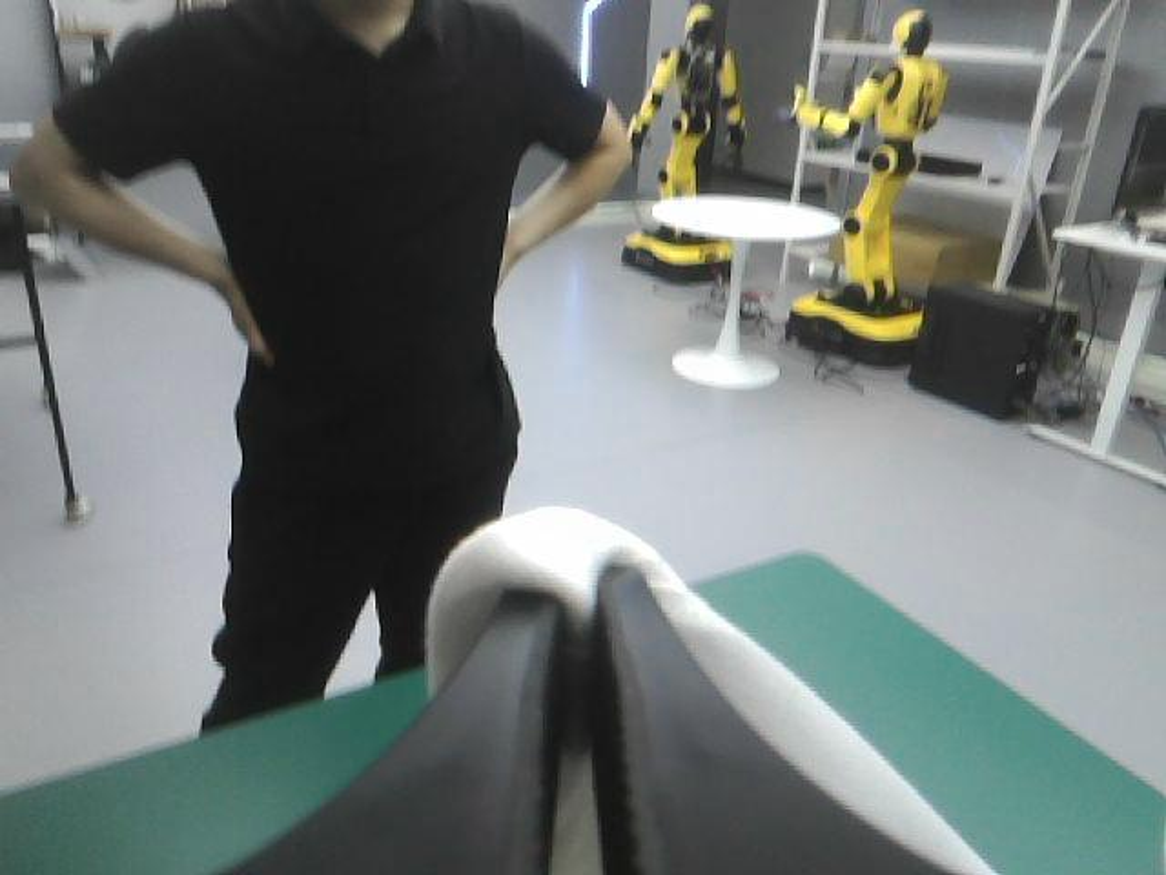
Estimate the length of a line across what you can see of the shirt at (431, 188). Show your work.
Real span ≈ 47.9 cm
Opposite edges: (245, 288), (598, 99)
Apparent span = √((598 - 245)² + (288 - 99)²) = 400 px
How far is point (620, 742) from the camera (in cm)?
8.1
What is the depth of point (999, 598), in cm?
254.3
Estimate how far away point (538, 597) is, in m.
0.105
